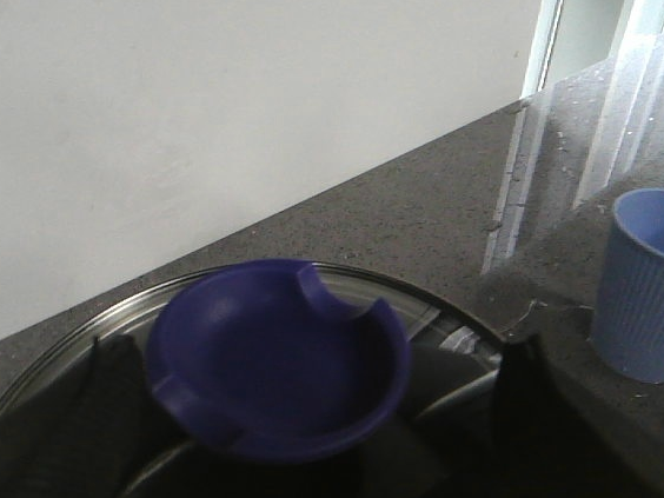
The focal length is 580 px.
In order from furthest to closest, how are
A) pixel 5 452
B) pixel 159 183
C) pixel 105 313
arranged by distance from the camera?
pixel 159 183 > pixel 105 313 > pixel 5 452

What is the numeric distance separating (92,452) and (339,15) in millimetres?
416

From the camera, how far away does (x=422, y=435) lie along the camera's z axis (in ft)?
0.59

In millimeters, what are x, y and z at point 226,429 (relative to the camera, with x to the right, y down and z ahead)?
(-22, 38, 126)

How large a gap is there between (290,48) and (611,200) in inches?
12.76

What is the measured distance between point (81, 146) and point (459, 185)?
13.11 inches

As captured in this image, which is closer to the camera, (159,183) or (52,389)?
(52,389)

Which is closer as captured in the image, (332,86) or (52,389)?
(52,389)

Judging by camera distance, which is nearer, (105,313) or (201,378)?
(201,378)

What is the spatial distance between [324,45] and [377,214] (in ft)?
0.48

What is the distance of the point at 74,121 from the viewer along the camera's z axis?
13.65 inches

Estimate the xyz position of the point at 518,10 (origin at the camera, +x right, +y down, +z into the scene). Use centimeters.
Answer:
(20.0, -25.6, 61.0)

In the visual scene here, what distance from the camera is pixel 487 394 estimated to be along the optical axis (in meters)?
0.19

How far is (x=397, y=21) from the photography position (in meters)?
0.49

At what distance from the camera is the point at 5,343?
38.5cm

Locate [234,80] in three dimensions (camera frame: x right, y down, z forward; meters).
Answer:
(-0.070, -0.121, 0.407)

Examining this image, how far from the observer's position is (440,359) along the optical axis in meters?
0.20

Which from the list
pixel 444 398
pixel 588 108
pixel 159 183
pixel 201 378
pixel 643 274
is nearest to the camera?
pixel 201 378

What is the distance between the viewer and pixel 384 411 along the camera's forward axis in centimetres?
12.5

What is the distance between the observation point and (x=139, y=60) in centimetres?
35.3

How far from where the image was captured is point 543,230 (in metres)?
0.50

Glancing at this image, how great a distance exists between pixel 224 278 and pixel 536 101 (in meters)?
0.63

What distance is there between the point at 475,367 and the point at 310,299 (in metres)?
0.07
